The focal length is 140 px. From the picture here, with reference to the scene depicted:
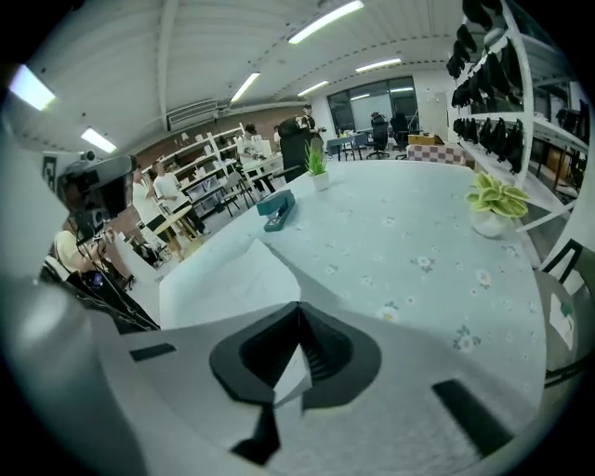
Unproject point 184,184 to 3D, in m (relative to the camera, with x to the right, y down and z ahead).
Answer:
(-2.921, -1.258, 2.858)

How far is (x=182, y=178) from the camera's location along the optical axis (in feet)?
9.65

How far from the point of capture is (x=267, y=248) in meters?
0.24

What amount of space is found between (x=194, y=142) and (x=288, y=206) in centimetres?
460.1

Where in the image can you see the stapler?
(276, 211)

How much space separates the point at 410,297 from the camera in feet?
0.37

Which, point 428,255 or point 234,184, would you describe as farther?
point 234,184

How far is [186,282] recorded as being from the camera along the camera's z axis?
234 millimetres

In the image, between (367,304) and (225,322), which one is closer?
(367,304)

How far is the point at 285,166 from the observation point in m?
1.50

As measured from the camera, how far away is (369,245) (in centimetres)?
18.1

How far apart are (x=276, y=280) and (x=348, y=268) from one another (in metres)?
0.10

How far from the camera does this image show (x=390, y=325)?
10.0 cm

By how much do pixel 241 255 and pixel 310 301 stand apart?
16.8 centimetres

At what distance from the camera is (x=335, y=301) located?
13.7cm

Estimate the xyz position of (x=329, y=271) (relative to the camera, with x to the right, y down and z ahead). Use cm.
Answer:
(3.8, 4.7, 16.8)

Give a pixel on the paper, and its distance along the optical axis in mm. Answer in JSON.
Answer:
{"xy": [229, 278], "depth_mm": 211}

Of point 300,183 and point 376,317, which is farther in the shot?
point 300,183

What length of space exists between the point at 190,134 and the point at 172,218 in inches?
133.21
